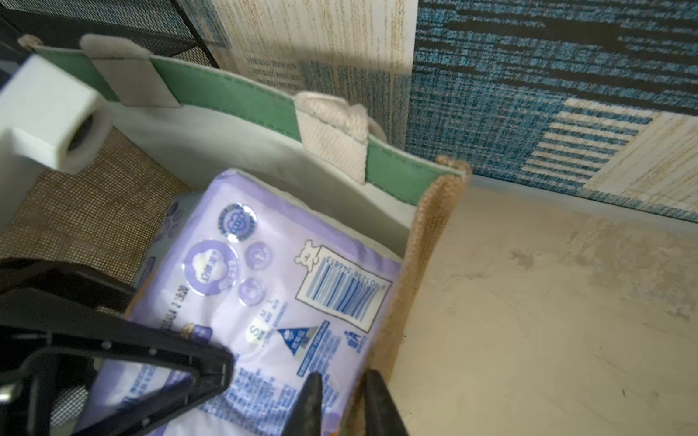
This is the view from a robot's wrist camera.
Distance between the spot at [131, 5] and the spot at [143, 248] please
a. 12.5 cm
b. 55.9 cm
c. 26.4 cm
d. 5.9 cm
c
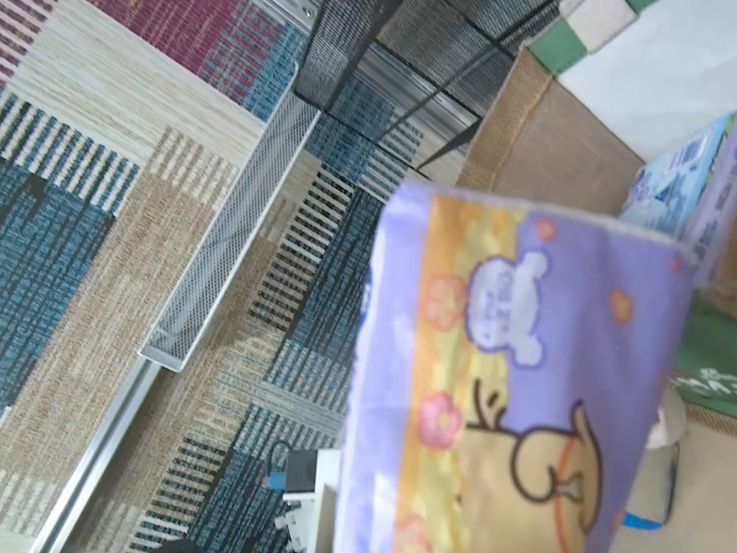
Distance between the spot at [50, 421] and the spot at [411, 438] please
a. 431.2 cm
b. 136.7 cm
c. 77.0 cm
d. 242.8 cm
c
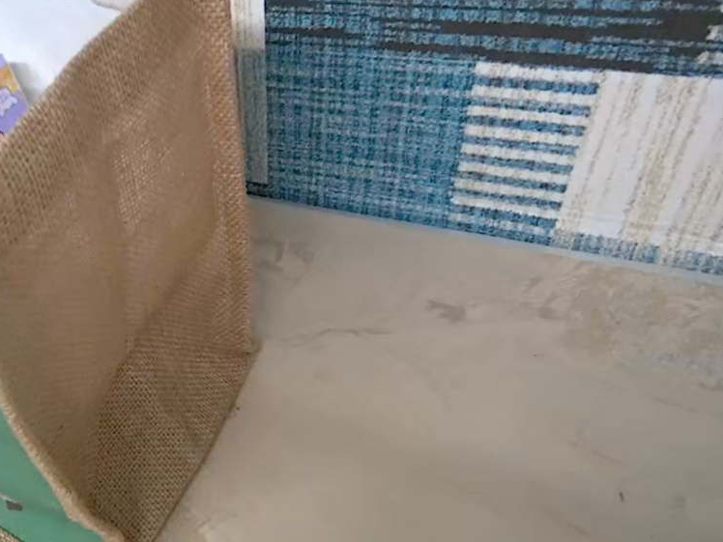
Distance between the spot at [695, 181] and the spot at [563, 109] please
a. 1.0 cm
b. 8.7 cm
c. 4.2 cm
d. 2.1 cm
b
